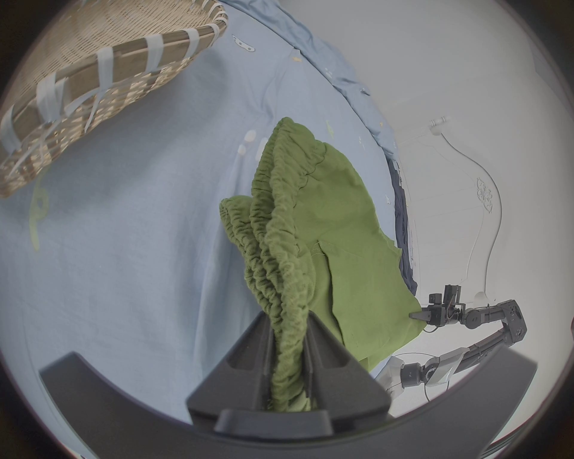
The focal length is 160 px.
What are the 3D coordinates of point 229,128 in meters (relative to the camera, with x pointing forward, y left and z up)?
(0.122, 0.052, 0.093)

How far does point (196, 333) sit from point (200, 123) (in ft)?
0.530

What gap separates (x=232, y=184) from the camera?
0.385ft

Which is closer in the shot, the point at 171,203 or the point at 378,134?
the point at 171,203

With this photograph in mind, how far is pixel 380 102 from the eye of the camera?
1172 millimetres

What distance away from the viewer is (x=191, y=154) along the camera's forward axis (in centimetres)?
9.9

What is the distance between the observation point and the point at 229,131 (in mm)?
122

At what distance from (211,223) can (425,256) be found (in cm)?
111.6

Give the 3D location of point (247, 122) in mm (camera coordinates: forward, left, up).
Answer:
(136, 40, 110)

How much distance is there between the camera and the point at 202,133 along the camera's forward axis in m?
0.105

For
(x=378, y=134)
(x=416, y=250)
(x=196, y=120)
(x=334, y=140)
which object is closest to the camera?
(x=196, y=120)

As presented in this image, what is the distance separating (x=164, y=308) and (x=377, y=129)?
2.847 ft

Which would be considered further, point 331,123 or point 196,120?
point 331,123

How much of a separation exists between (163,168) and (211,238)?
0.060 m

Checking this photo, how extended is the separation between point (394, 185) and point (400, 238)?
0.283 metres

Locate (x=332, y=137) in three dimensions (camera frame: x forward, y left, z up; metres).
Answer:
(0.275, -0.092, 0.185)

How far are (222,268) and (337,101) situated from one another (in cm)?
53.5

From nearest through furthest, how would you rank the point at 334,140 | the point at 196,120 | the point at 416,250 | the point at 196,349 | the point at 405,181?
the point at 196,349, the point at 196,120, the point at 334,140, the point at 416,250, the point at 405,181

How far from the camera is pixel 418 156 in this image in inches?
34.48

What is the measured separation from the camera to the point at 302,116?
0.218 m

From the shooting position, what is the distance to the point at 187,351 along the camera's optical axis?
0.076 meters

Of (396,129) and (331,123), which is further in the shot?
(396,129)

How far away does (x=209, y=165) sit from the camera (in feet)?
0.353
